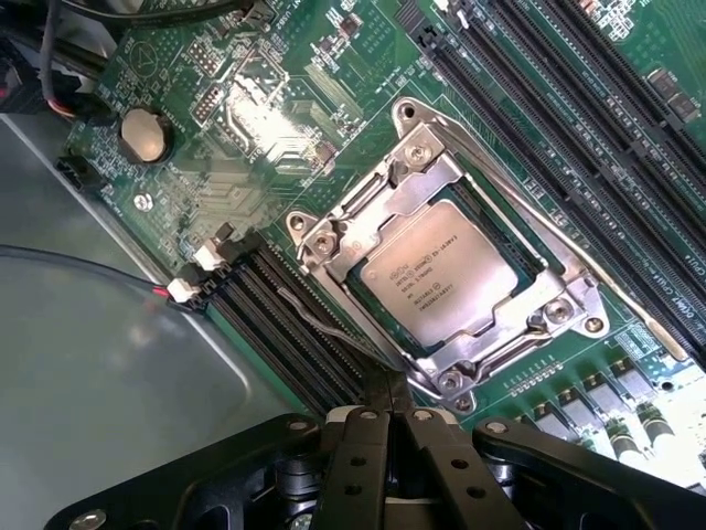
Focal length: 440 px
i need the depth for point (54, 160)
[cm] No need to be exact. ~18 centimetres
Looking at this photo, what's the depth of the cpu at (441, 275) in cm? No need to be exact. ~15 centimetres
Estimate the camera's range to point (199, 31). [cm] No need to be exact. ~16 centimetres
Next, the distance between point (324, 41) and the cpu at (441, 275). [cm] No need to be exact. ~9 centimetres
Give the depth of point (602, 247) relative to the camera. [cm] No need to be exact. ~14 centimetres
